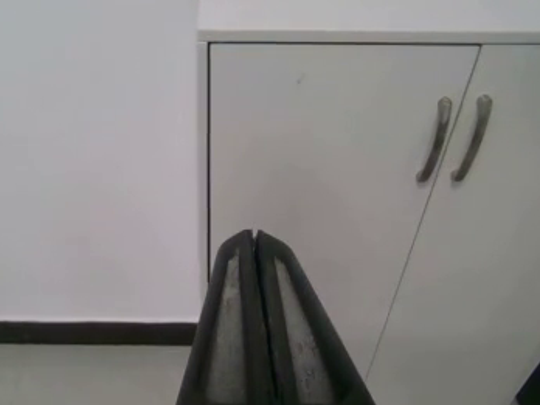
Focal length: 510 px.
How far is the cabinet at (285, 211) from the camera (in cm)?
61.3
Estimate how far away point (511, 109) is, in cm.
52.3
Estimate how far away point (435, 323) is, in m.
0.750
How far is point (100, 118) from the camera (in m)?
0.835
